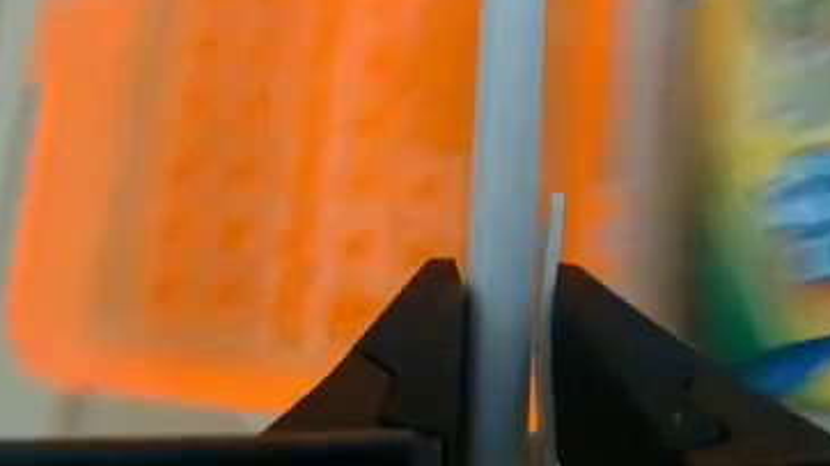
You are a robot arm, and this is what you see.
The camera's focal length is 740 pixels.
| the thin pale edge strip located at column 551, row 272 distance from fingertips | 0.5 inches |
